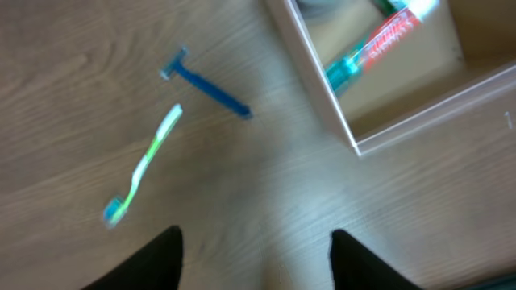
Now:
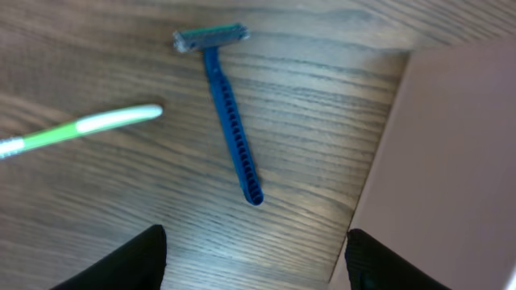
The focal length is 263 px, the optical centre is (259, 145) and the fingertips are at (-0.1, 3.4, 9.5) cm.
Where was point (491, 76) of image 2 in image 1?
out of view
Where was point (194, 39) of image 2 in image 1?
[169, 68]
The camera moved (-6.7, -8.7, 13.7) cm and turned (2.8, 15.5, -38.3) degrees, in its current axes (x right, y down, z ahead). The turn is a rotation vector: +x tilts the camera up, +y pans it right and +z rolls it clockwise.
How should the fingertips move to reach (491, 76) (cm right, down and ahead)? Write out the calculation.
Match in image 1: out of view, so can't triangulate
Depth ~ 11.2 cm
Right of the camera = (x - centre x) * depth / focal length = (491 - 259) * 11.2 / 263 = 9.9 cm
Down from the camera = (y - centre y) * depth / focal length = (76 - 145) * 11.2 / 263 = -2.9 cm
Offset = (right, down, depth) - fingertips = (9.9, -2.9, 11.2) - (-0.1, 3.4, 9.5) = (10.0, -6.3, 1.7) cm
If I closed now, would that point be between the fingertips? no
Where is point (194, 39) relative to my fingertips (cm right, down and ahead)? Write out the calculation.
Match in image 1: (169, 68)
Lens distortion: small, but there's too little parallax to triangulate reliably
Depth ~ 14.6 cm
Right of the camera = (x - centre x) * depth / focal length = (194 - 259) * 14.6 / 263 = -3.6 cm
Down from the camera = (y - centre y) * depth / focal length = (39 - 145) * 14.6 / 263 = -5.9 cm
Offset = (right, down, depth) - fingertips = (-3.6, -5.9, 14.6) - (-0.1, 3.4, 9.5) = (-3.5, -9.3, 5.1) cm
If I closed now, would that point be between the fingertips? no
